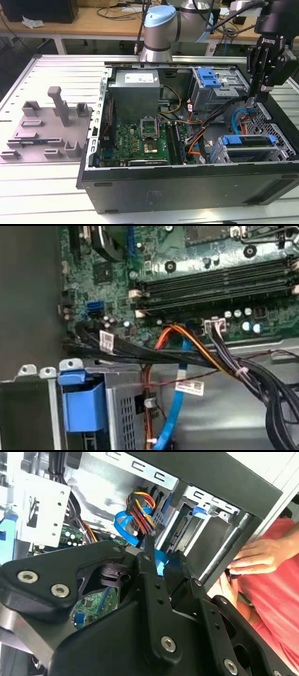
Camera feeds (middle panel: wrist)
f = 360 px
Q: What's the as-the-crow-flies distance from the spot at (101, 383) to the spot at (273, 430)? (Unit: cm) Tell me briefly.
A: Approximately 11.8 cm.
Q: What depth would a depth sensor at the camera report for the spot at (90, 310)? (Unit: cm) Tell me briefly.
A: 37.8 cm from the camera.
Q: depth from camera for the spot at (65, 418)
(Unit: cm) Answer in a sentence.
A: It's roughly 22.7 cm from the lens.
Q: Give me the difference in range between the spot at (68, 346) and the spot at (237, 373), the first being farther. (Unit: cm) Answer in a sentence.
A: The spot at (68, 346) sits 6.5 cm further back.
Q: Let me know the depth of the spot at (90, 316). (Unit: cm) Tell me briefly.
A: About 37.9 cm.
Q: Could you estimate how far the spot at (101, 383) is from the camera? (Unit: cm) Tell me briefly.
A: About 23.9 cm.
